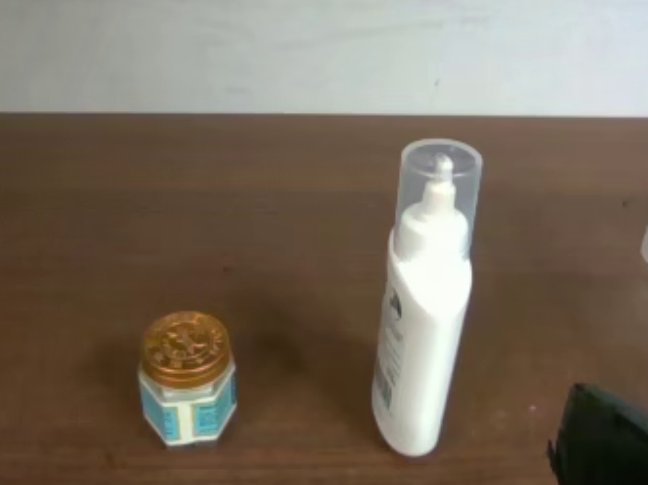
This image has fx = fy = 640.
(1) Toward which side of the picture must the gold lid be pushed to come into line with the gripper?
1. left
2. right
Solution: 2. right
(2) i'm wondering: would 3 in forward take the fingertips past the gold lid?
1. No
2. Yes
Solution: 1. No
